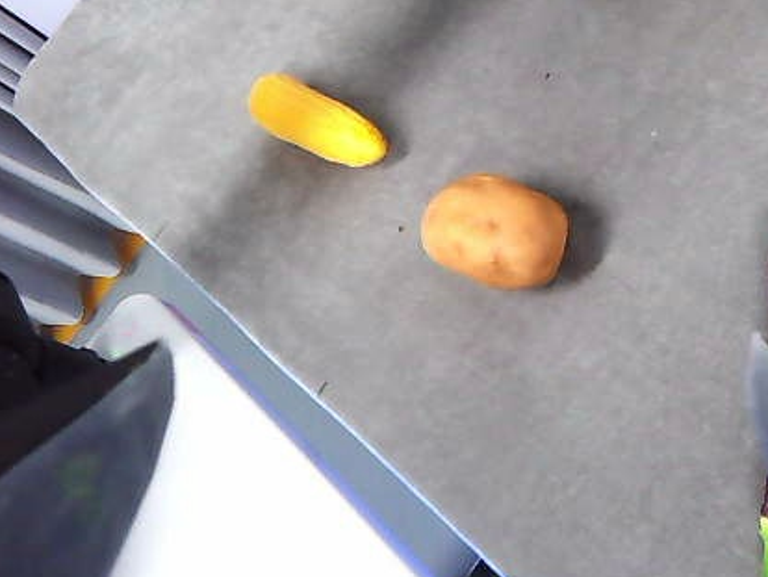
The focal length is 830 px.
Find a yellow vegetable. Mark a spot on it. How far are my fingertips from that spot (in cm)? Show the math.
Where the fingertips would meet: at (472, 361), depth ≈ 13.4 cm
Yellow vegetable: at (299, 114), depth ≈ 59.0 cm
Forward = object depth - fingertip depth = 59.0 - 13.4 = 45.6 cm
Right of the fingertips ≈ -12.2 cm
Down from the fingertips ≈ -8.6 cm
Straight-line distance = √(forward² + right² + down²) = √(45.6² + (-12.2)² + (-8.6)²) = 48.0 cm
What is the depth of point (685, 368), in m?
0.434
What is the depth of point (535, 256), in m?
0.452
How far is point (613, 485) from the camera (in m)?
0.087
